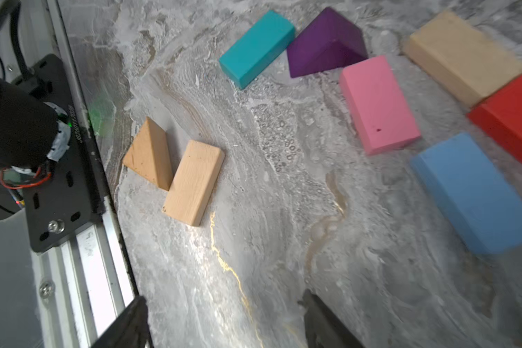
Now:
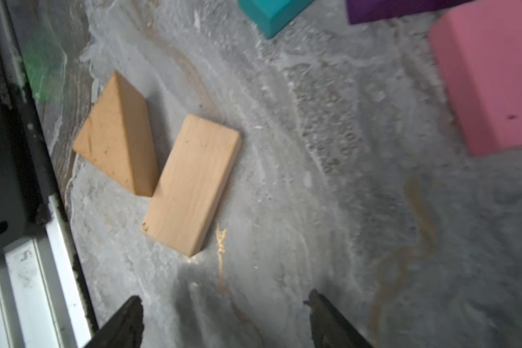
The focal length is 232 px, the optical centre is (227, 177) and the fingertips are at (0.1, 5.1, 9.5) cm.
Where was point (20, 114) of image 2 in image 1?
[86, 146]
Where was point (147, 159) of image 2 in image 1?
[166, 168]
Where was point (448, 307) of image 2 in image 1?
[355, 252]
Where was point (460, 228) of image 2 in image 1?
[362, 201]
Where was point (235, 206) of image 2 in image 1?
[221, 195]
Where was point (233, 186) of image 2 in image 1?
[219, 183]
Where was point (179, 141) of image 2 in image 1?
[185, 156]
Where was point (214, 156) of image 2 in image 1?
[205, 164]
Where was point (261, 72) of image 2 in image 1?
[237, 111]
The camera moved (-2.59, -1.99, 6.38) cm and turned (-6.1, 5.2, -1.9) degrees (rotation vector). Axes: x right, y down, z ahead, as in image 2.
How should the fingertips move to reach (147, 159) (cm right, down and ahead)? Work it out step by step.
Same point in image 1: (166, 168)
Lens distortion: small
Corrected for the turn = (166, 168) rotated by (6.1, -5.2, 1.9) degrees = (143, 140)
Disparity in y = 140 − 159 = -19 px
Pixels from centre = 140 − 177 = -37 px
Depth = (focal length × move down − pixels from centre × move ahead) / disparity = (232 × (-1.99) − (-37) × 6.38) / (-19) = (-461.68 − (-236.06)) / (-19) = -225.62 / (-19) = 11.9 cm
Right of the camera = (x − centre x) × depth / focal length = (147 − 227) × 11.9 / 232 = -4.1 cm
Down from the camera = (y − centre y) × depth / focal length = (159 − 177) × 11.9 / 232 = -0.9 cm
Offset = (right, down, depth) − fingertips = (-4.1, -0.9, 11.9) − (0.1, 5.1, 9.5) = (-4.2, -6.0, 2.4) cm
Is that point where the fingertips would close? no
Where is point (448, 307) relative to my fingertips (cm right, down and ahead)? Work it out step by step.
Same point in image 1: (355, 252)
Lens distortion: small
Corrected for the turn = (355, 252) rotated by (6.1, -5.2, 1.9) degrees = (324, 226)
Disparity in x = 324 − 448 = -124 px
Pixels from centre = 324 − 227 = 97 px
Depth = (focal length × move right − pixels from centre × move ahead) / disparity = (232 × (-2.59) − 97 × 6.38) / (-124) = (-600.88 − 618.86) / (-124) = -1219.74 / (-124) = 9.8 cm
Right of the camera ≈ 9.4 cm
Down from the camera ≈ 5.2 cm
Offset = (right, down, depth) − fingertips = (9.4, 5.2, 9.8) − (0.1, 5.1, 9.5) = (9.3, 0.1, 0.3) cm
Is that point where the fingertips would close? no
